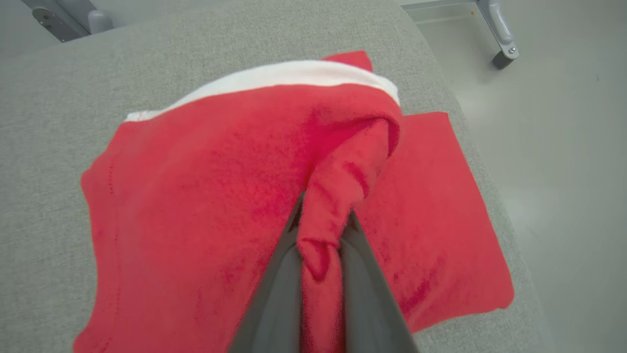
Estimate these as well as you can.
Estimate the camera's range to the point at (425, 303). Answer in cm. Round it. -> 15cm
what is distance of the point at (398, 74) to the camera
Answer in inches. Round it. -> 8in
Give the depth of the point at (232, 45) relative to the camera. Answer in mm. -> 196mm
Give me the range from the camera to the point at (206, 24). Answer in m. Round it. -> 0.20m
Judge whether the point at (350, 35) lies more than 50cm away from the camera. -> no
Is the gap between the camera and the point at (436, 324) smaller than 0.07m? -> no
